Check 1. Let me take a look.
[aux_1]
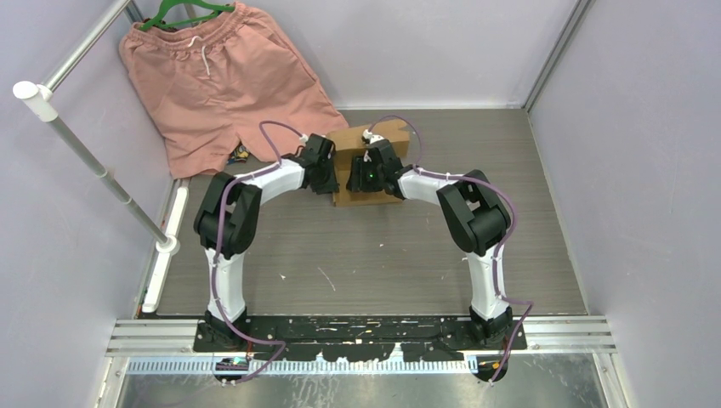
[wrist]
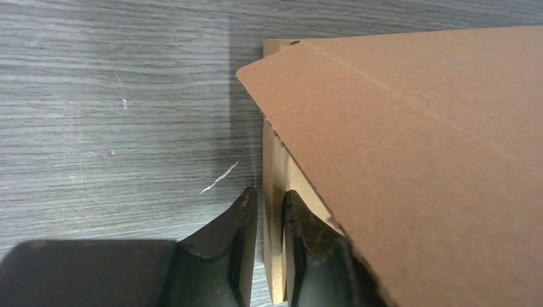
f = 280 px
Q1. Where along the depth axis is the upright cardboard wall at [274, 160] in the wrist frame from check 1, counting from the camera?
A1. The depth is 12.7 cm.

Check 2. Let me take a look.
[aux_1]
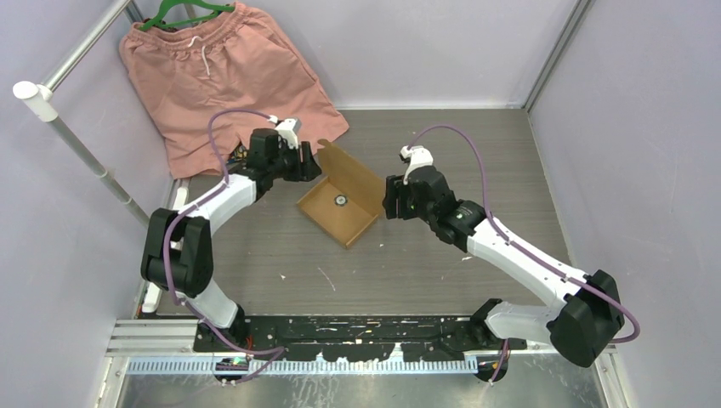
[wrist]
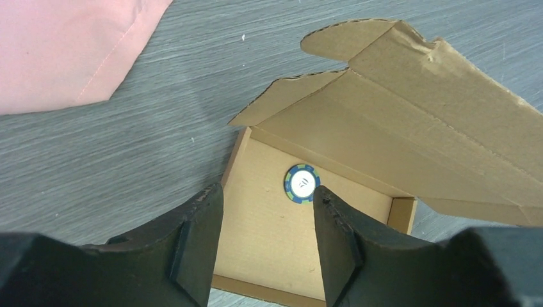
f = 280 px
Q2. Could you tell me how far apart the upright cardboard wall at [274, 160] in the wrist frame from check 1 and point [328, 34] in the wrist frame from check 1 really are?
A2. 6.7 cm or so.

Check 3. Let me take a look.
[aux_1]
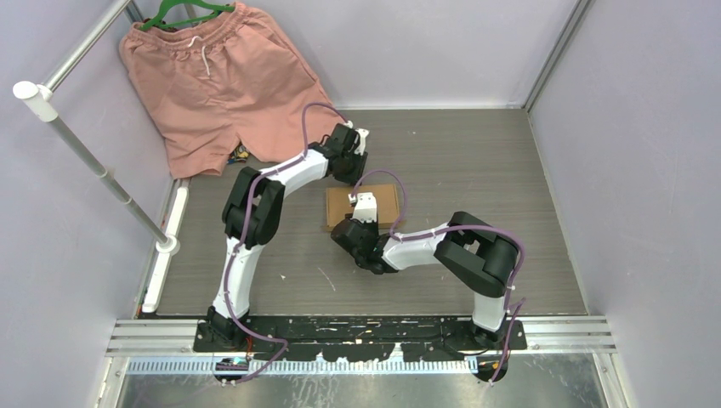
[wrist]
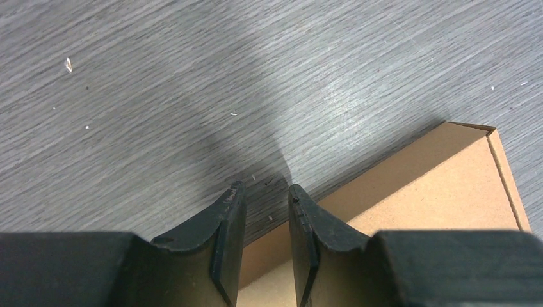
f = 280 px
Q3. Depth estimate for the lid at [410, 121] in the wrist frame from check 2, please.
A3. Its depth is about 13.7 cm.

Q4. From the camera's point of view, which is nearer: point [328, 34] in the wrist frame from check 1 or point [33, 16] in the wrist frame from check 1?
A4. point [33, 16] in the wrist frame from check 1

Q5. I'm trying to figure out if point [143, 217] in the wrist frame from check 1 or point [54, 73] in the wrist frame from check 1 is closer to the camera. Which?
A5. Point [54, 73] in the wrist frame from check 1 is nearer.

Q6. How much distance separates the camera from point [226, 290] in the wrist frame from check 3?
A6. The camera is 8.3 cm from point [226, 290] in the wrist frame from check 3.

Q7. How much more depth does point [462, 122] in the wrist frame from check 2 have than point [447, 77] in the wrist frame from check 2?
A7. Depth difference is 2.3 cm.

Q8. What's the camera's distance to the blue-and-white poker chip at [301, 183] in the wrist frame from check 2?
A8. The blue-and-white poker chip at [301, 183] in the wrist frame from check 2 sits about 27.7 cm away.

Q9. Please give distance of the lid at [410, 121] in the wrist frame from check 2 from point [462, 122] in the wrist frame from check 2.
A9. Around 2.2 cm, point to point.

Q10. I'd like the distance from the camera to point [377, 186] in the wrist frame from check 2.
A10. 28.5 cm.

